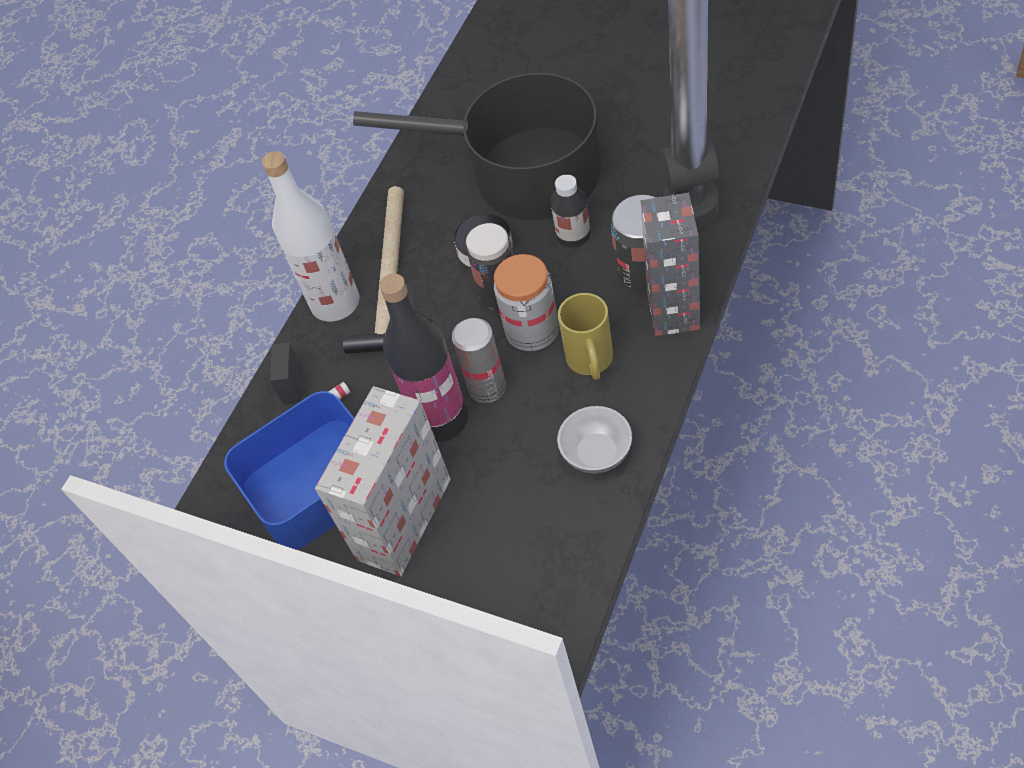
I want to know how far the mug at (589, 344) is from the box at (671, 263). Answer in cm. Return JSON.
Answer: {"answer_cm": 15}
Which is closer to the camera if you compare the mug at (589, 344) and the spot at (408, 70)? Return JSON.
Answer: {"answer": "mug at (589, 344)"}
Which has the lower depth value, the spot at (431, 638) or the bowl at (594, 439)? Return JSON.
Answer: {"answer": "spot at (431, 638)"}
In terms of distance to the camera, which is greater: the spot at (548, 139) or the spot at (295, 477)? Return JSON.
Answer: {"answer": "spot at (548, 139)"}
How far from the camera would you say the jar at (526, 302) is, in cm? Return JSON.
Answer: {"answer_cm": 159}
Along the viewing direction, how far away is the box at (671, 263), in cm? Return JSON.
Answer: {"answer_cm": 154}
So how far away from us is the spot at (526, 349) in this picture, in cm? Return JSON.
Answer: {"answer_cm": 168}
